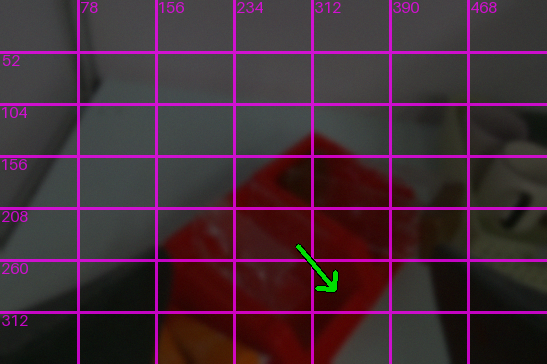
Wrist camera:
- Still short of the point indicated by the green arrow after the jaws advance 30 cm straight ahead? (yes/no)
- no
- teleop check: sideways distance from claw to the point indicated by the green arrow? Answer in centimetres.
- Maybe 3.3 cm right.
